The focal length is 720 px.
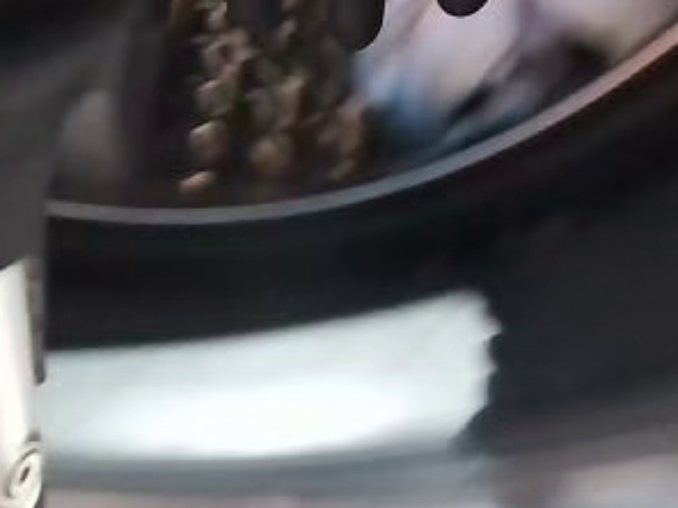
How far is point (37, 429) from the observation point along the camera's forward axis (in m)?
0.085

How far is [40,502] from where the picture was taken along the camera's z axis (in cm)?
9.2

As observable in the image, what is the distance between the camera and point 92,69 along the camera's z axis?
59mm

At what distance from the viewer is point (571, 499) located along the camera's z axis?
0.161m

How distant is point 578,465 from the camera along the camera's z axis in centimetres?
16.1

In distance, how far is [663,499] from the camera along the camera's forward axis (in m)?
0.155

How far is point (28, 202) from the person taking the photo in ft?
0.210

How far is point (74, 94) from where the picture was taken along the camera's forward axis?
0.059m

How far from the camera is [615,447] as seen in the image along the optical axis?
0.159m
